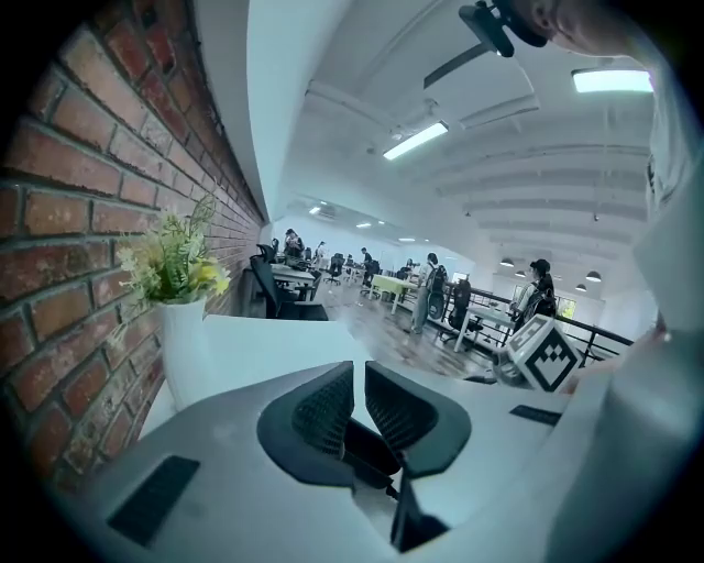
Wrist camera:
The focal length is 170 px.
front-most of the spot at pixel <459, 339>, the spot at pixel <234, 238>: the spot at pixel <234, 238>
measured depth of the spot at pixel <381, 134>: 2.12 m
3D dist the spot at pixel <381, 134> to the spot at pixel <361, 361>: 3.06 m
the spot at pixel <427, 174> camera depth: 3.23 m
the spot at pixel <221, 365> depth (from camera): 0.33 m
